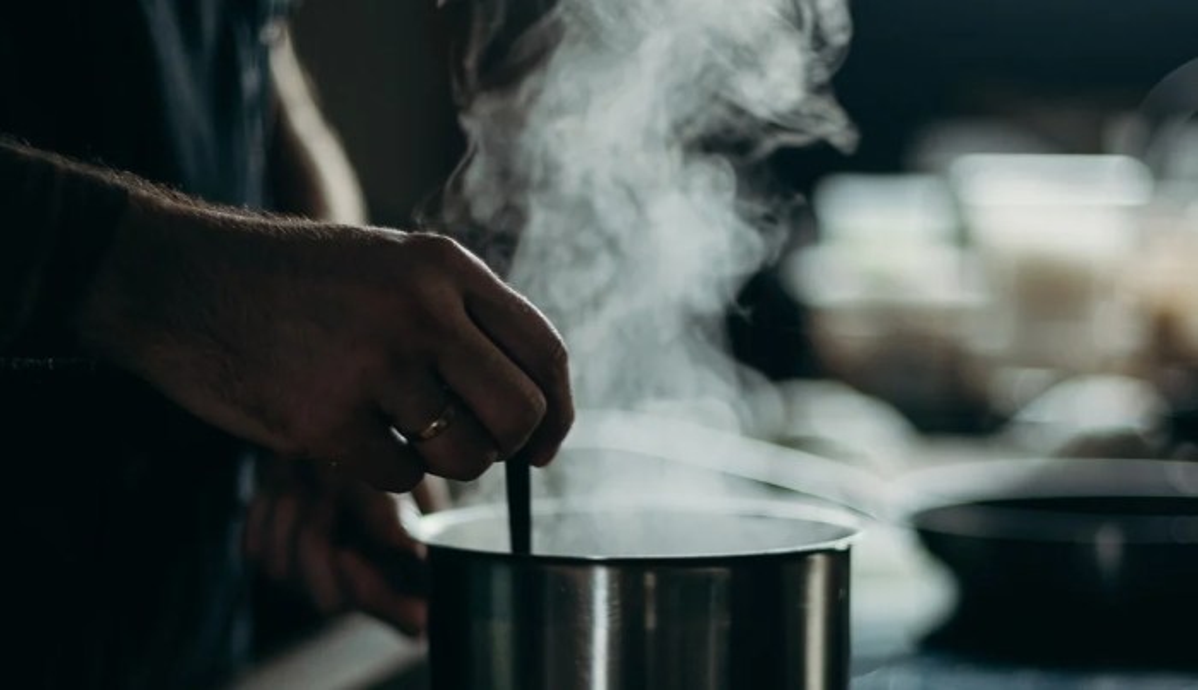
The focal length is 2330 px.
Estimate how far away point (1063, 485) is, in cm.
125.5
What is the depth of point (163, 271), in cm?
85.5
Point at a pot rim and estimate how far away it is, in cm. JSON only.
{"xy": [596, 505], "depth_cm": 92.6}
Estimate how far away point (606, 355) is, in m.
1.22
